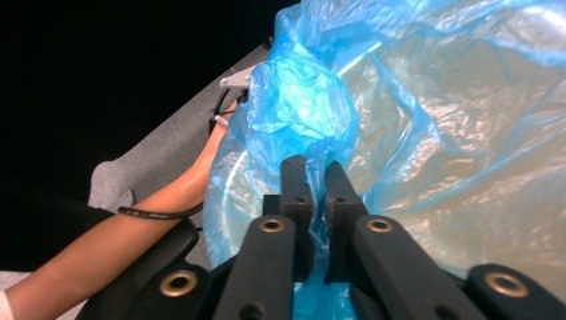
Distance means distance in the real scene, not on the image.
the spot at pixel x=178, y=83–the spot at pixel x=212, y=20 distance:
0.34 meters
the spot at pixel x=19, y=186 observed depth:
1.15 meters
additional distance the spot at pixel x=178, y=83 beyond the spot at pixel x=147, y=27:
0.30 meters
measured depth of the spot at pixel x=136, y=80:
1.23 meters
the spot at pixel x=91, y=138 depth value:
1.31 meters
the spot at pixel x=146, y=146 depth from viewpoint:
1.61 meters
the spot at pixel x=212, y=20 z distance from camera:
1.23 meters
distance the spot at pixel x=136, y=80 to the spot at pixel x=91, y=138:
0.35 meters
